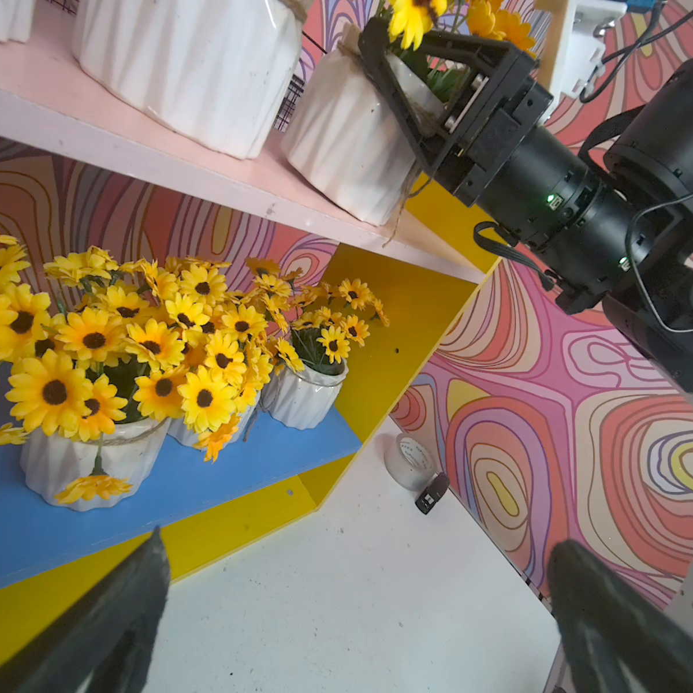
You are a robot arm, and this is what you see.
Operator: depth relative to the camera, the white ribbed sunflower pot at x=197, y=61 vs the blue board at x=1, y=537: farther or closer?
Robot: Closer.
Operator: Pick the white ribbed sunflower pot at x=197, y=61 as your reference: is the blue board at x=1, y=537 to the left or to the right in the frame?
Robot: Left.
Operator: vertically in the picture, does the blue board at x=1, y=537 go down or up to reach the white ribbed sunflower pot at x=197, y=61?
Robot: Up.
